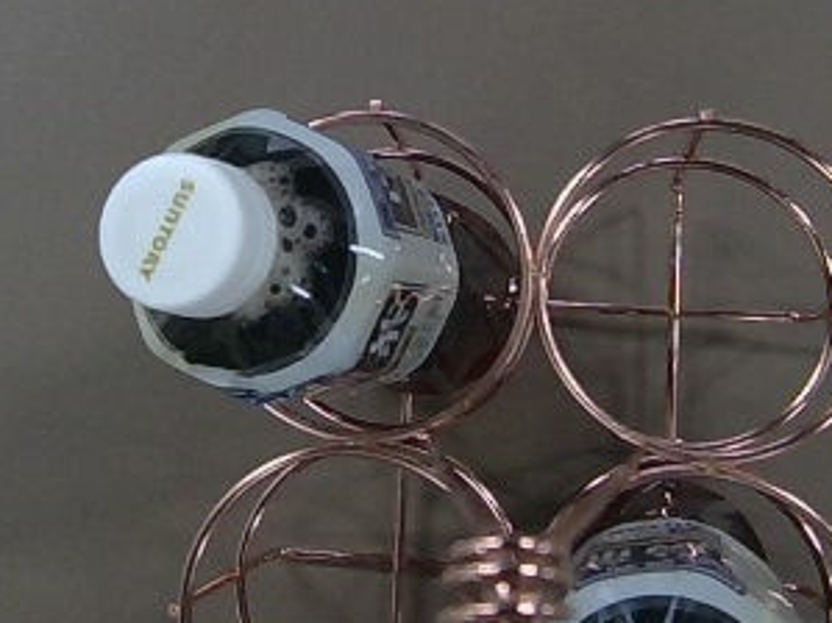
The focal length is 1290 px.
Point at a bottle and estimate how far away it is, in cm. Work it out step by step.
Pixel: (285, 265)
Edges: (245, 397), (360, 153)
Size in pixels = sqrt((360 - 245)**2 + (397 - 153)**2) = 270 px
True size ~ 6.5 cm
Depth = focal length * true size / size in pixels = 1290 * 6.5 / 270 = 31.1 cm
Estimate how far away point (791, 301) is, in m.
0.449
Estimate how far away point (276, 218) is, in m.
0.288
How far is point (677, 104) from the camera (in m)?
0.464
